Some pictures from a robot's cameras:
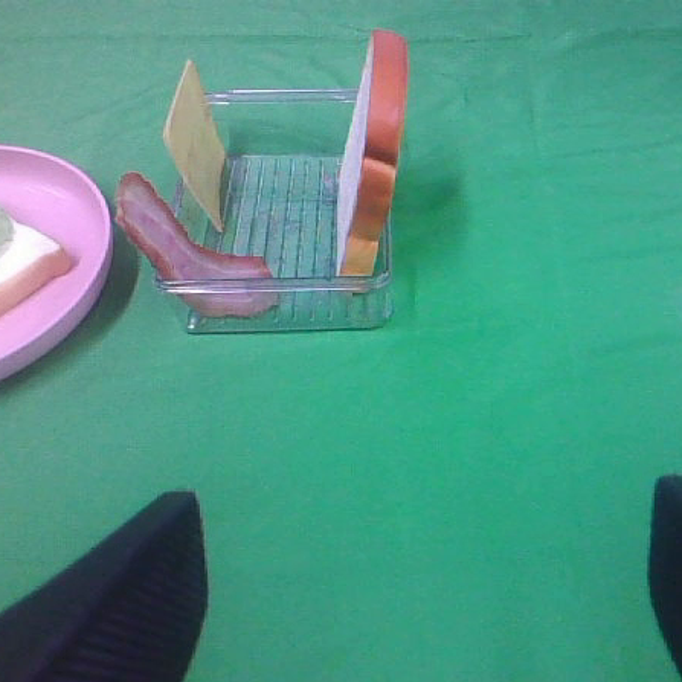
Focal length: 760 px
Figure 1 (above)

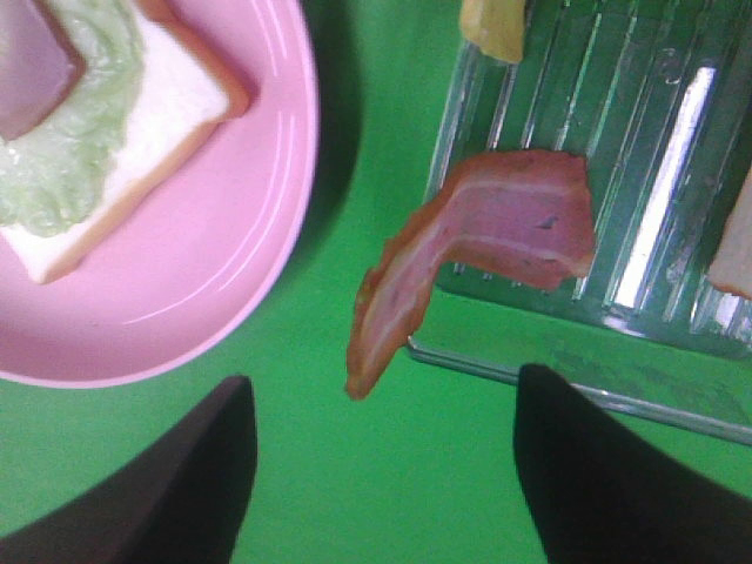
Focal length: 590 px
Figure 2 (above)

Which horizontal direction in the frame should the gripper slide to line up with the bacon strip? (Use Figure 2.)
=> right
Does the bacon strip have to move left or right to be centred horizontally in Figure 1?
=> right
